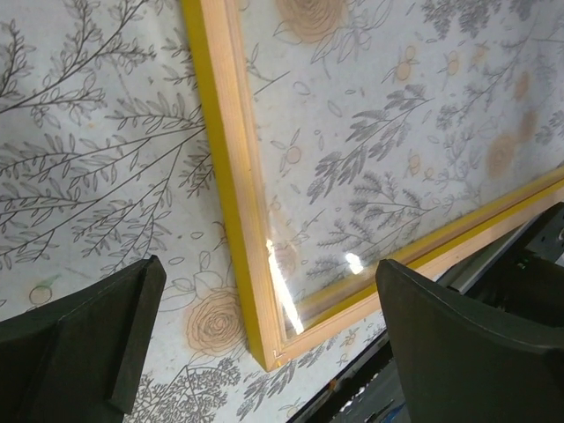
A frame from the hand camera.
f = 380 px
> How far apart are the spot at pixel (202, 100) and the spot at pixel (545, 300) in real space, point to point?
333 mm
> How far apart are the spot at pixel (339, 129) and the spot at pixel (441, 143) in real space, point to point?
96 mm
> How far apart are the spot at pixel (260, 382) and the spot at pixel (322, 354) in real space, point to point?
50 mm
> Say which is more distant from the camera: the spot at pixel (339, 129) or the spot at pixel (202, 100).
the spot at pixel (339, 129)
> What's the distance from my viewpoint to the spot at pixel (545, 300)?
328 mm
